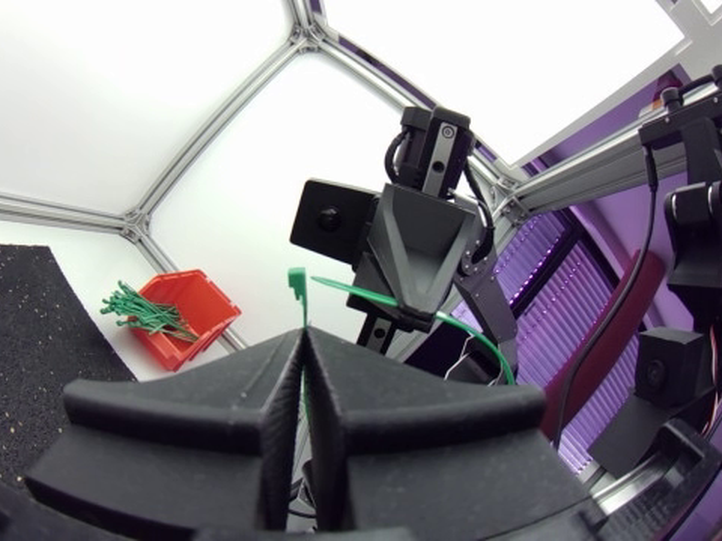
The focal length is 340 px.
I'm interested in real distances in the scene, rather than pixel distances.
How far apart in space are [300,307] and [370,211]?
666mm

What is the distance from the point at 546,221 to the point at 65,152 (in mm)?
2980

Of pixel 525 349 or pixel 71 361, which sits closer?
pixel 71 361

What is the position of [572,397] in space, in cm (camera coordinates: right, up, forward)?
(148.9, -88.2, 191.2)

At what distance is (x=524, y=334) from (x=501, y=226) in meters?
2.162

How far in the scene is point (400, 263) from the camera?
4.92 inches

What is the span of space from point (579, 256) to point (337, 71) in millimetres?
2681

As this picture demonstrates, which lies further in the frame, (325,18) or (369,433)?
(325,18)

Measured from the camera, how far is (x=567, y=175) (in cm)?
52.1

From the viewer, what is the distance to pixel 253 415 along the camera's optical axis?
4.0 cm

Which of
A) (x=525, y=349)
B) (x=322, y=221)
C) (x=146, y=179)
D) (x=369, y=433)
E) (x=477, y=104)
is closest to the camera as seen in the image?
(x=369, y=433)

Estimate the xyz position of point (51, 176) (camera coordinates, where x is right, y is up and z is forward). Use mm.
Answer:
(-614, 182, 456)

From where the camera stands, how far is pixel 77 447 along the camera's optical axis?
3.0cm

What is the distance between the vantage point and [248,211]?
0.825m

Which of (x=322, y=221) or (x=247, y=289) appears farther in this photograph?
(x=247, y=289)

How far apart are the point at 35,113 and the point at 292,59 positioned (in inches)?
26.97

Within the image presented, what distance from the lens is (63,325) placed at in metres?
0.362

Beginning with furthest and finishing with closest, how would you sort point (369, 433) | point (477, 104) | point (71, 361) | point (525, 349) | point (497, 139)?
1. point (525, 349)
2. point (497, 139)
3. point (477, 104)
4. point (71, 361)
5. point (369, 433)

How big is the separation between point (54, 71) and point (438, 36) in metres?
0.699

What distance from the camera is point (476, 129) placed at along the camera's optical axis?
0.721 metres

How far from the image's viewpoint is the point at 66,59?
12.30 inches

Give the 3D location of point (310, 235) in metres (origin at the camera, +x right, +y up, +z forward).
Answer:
(-0.031, 0.022, 0.209)

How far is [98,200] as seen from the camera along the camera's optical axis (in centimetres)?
63.9
